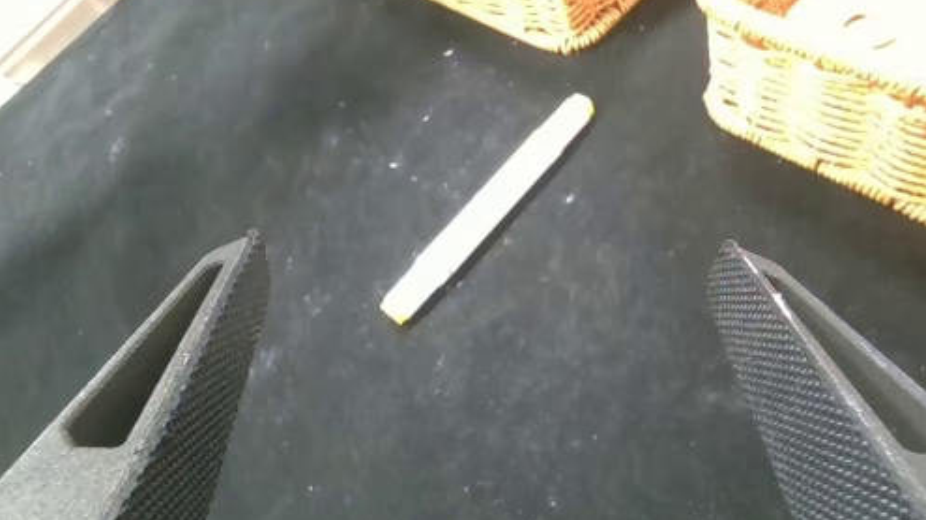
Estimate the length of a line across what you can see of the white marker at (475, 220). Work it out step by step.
Physical size ≈ 15.4 cm
Edge pixels: (390, 315), (587, 98)
Size in the image = √((587 - 390)² + (315 - 98)²) = 293 px
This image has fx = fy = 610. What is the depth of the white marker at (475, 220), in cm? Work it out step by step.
Distance = focal length × physical size / size in the image = 610 × 15.4 / 293 = 32.1 cm
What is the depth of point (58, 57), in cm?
67.3
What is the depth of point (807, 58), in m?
0.219
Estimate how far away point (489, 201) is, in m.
0.315
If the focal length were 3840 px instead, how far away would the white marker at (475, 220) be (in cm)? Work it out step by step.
Distance = focal length × physical size / size in the image = 3840 × 15.4 / 293 = 201.8 cm
